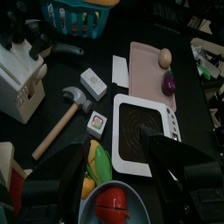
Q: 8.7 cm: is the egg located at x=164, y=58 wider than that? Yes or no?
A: No
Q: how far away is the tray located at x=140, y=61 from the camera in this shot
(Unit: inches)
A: 18.4
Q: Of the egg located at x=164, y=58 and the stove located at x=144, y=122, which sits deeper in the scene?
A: egg
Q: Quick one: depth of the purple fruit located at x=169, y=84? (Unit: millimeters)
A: 409
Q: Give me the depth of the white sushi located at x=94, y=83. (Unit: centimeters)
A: 36.4
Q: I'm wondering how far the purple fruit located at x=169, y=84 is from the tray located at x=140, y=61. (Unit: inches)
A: 4.6
